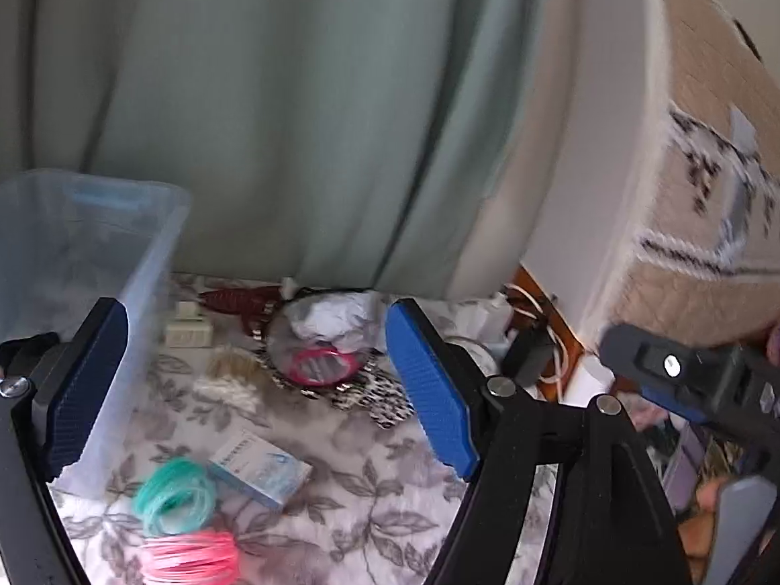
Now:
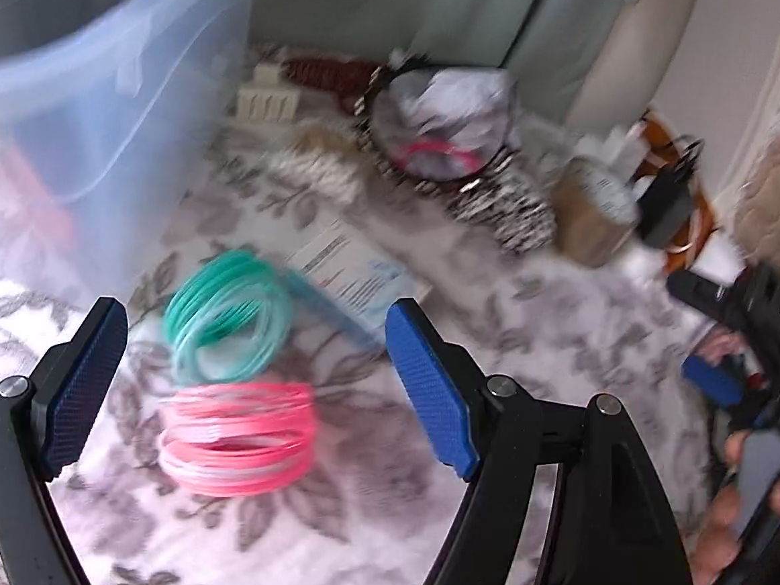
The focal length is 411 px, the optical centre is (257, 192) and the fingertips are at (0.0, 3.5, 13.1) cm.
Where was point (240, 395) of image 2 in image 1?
[189, 539]
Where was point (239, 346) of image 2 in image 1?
[184, 514]
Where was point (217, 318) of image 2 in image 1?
[169, 498]
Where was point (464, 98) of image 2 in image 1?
[337, 322]
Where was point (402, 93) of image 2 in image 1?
[292, 316]
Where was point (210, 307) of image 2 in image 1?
[163, 492]
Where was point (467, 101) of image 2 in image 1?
[340, 324]
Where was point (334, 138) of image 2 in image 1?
[240, 362]
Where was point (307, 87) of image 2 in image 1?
[219, 313]
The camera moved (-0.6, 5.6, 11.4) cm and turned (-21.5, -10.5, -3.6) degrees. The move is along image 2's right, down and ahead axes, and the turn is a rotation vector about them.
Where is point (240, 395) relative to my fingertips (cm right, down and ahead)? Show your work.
Match in image 1: (189, 539)
Lens distortion: too large to triangulate
Depth by eye ~ 16.0 cm
Right of the camera ~ -0.7 cm
Down from the camera ~ 8.6 cm
Offset = (right, down, depth) - fingertips = (-0.7, 8.6, 16.0) - (0.0, 3.5, 13.1) = (-0.7, 5.1, 2.9) cm
Would the fingertips close on that exact spot? no
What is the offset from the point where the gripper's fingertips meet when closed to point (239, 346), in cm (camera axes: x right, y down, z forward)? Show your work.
Match in image 1: (184, 514)
Lens distortion: too large to triangulate
Depth by eye ~ 19.4 cm
Right of the camera ~ -0.9 cm
Down from the camera ~ 7.7 cm
Offset = (right, down, depth) - fingertips = (-0.9, 7.7, 19.4) - (0.0, 3.5, 13.1) = (-0.9, 4.2, 6.3) cm
Would the fingertips close on that exact spot? no
